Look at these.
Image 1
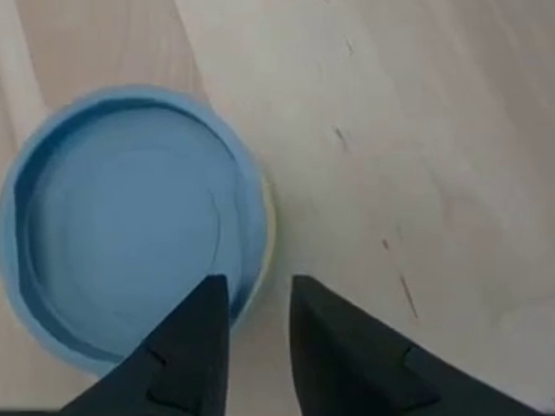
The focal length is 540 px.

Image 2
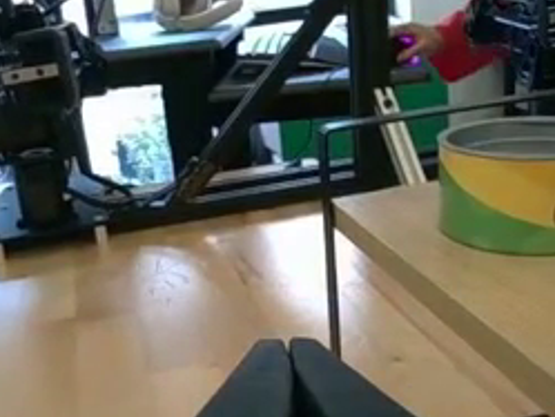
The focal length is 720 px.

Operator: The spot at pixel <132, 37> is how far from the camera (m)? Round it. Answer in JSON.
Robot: {"result_m": 1.36}
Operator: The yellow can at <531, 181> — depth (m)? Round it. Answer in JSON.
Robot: {"result_m": 0.24}
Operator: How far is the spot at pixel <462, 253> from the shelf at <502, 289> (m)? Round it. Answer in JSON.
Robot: {"result_m": 0.03}
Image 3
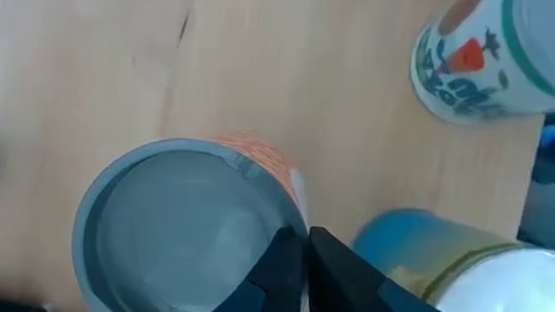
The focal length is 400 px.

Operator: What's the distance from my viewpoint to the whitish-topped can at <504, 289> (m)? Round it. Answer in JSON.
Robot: {"result_m": 0.12}
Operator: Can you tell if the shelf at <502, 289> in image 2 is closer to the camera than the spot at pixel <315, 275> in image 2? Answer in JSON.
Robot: {"result": true}
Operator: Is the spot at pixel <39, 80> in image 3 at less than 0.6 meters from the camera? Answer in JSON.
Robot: {"result": true}
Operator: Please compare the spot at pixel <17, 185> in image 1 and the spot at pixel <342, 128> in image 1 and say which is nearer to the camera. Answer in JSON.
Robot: {"result": "spot at pixel <17, 185> in image 1"}
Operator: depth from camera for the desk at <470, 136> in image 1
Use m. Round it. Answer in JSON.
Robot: {"result_m": 0.14}
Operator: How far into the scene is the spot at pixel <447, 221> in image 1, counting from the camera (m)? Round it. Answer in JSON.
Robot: {"result_m": 0.14}
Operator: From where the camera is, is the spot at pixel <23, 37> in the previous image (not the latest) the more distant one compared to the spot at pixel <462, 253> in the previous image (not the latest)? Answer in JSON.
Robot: {"result": true}
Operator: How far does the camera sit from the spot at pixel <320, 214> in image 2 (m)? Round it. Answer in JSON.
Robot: {"result_m": 0.77}
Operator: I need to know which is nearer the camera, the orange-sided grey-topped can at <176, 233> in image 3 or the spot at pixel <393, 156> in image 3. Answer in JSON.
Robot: {"result": "orange-sided grey-topped can at <176, 233> in image 3"}
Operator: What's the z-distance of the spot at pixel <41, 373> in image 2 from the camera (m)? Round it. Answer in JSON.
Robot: {"result_m": 0.49}
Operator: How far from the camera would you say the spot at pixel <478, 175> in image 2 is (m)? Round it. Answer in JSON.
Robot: {"result_m": 0.25}
